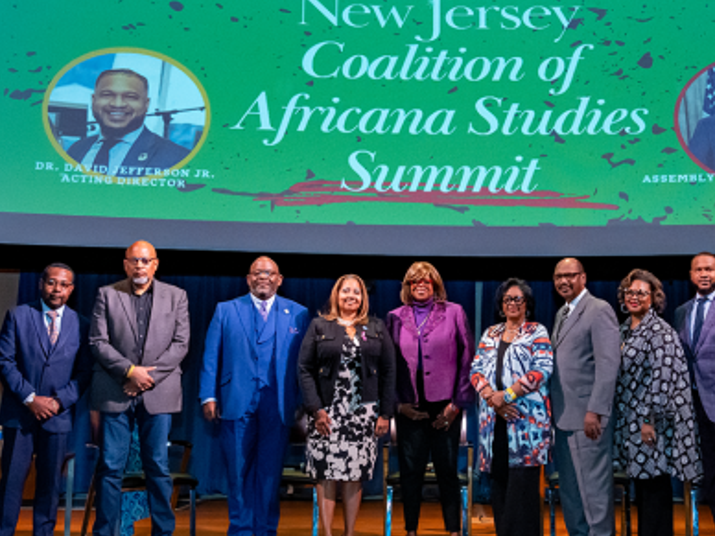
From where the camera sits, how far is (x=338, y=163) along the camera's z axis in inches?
224

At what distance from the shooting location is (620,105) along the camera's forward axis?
554 centimetres

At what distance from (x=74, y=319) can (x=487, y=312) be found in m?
3.68

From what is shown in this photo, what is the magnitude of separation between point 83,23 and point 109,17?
163mm

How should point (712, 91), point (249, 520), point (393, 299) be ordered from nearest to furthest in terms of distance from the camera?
point (249, 520), point (712, 91), point (393, 299)

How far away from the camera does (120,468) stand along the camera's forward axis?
4146 mm

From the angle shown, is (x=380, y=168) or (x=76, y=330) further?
(x=380, y=168)

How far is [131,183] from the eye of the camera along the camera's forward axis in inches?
224

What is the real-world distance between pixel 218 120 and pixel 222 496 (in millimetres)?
3191

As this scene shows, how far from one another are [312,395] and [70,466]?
4.08ft

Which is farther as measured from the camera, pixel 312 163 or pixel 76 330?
pixel 312 163

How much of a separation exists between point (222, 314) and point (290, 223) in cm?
139

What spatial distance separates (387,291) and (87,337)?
340cm

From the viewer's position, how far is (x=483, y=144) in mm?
5620

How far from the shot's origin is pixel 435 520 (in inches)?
233

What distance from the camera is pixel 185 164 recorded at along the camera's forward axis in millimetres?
5702

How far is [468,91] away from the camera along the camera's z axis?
18.7ft

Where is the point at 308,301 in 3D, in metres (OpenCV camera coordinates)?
(-0.40, 0.28, 7.48)

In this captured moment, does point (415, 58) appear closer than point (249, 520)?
No

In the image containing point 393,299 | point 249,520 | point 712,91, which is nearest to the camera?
point 249,520

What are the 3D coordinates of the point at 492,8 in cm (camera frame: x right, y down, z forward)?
(91, -175, 576)

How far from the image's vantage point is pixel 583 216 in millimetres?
5490

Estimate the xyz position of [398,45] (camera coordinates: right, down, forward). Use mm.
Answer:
(277, -1483, 5772)
